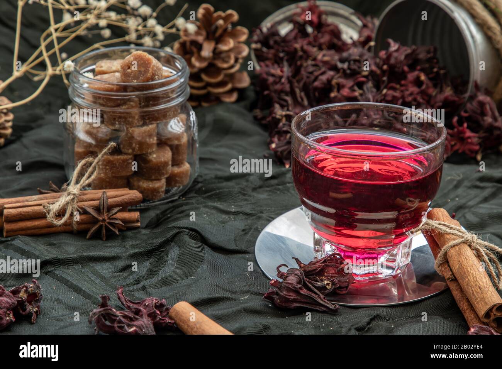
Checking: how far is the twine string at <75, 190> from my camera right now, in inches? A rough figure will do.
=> 21 in.
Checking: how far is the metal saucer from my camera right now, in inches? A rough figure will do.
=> 18 in.
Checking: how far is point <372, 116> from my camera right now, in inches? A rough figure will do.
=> 19 in.
